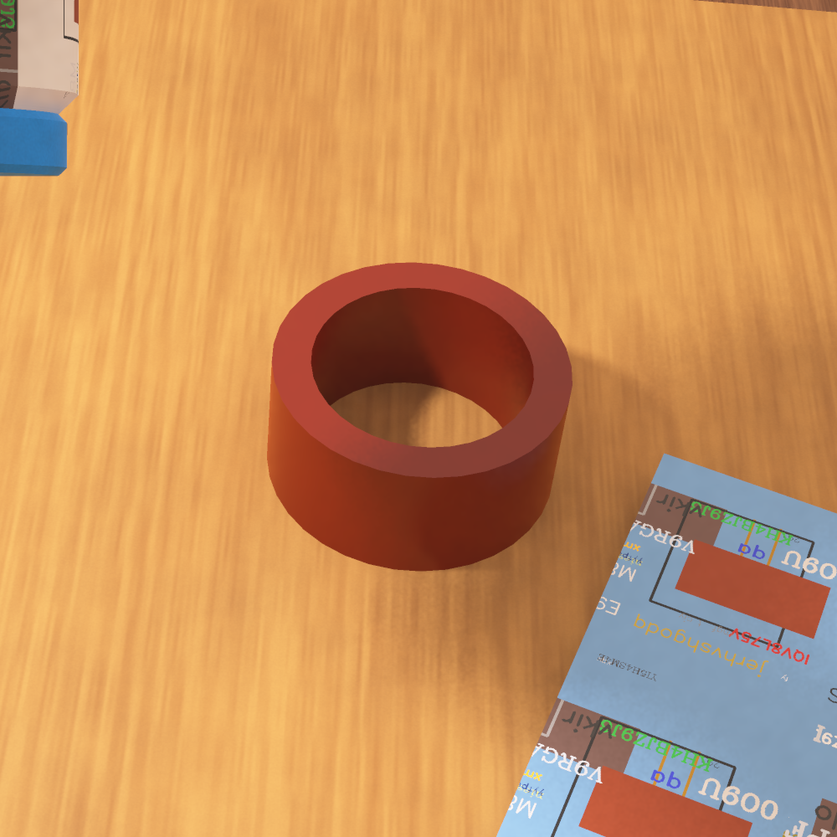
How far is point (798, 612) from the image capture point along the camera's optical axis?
26.29 inches

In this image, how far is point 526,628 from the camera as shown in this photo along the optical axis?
669 mm

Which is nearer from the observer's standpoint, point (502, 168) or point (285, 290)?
point (285, 290)

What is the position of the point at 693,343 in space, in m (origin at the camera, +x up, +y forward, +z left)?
(0.029, 0.771, -0.105)

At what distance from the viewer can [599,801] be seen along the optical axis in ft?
2.002

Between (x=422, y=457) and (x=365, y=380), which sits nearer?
(x=422, y=457)

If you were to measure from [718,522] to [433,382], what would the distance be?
120 millimetres

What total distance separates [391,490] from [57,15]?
0.226 meters

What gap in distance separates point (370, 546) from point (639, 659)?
0.321ft

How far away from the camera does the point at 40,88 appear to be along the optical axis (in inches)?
18.64

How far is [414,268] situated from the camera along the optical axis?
715mm

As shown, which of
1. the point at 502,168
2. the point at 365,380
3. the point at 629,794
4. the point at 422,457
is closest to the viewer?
the point at 629,794

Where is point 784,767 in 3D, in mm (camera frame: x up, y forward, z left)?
(-109, 625, -114)

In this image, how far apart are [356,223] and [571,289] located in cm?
9.0

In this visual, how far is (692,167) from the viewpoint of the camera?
0.844 m

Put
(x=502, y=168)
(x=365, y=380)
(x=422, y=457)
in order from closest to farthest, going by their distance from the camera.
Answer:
(x=422, y=457) → (x=365, y=380) → (x=502, y=168)

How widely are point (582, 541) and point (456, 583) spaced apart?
49mm

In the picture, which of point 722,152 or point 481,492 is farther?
point 722,152

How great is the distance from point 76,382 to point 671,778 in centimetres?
26.1

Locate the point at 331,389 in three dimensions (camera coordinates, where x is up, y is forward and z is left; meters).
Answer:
(0.010, 0.725, 0.032)

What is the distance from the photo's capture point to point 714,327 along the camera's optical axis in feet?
2.552

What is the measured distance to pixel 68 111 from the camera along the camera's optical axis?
0.833m

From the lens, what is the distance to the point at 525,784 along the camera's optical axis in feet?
2.008
